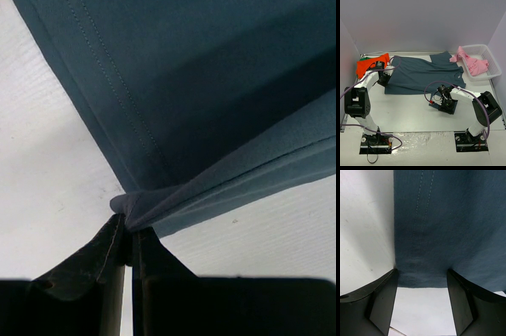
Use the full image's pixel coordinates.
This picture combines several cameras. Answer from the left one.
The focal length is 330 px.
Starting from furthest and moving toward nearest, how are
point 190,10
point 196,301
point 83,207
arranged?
point 83,207, point 190,10, point 196,301

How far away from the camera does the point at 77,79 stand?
0.576ft

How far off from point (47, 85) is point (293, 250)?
18.2 centimetres

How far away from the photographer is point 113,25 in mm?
164

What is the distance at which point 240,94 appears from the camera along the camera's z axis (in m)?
0.177

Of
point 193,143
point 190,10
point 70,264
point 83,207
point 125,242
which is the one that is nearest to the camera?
point 70,264

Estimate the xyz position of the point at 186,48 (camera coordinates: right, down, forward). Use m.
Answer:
(0.009, -0.059, 0.168)

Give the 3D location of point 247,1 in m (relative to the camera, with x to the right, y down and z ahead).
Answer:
(0.036, -0.076, 0.159)

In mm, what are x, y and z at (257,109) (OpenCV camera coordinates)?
(47, -31, 180)

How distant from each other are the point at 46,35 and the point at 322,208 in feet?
0.605

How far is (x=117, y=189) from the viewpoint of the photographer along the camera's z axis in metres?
0.204

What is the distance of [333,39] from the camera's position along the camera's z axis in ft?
0.543

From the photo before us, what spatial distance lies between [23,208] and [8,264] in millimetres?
54

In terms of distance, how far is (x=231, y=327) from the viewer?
0.101ft

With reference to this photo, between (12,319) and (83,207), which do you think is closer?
(12,319)

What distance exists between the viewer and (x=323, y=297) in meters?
0.034

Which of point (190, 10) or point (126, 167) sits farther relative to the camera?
point (126, 167)

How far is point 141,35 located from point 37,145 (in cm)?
8.6

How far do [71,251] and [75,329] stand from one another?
0.174 m

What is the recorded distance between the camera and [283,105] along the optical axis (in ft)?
0.588

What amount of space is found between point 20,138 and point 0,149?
1.6 centimetres

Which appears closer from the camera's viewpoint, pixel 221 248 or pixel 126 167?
pixel 126 167

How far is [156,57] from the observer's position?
0.558ft
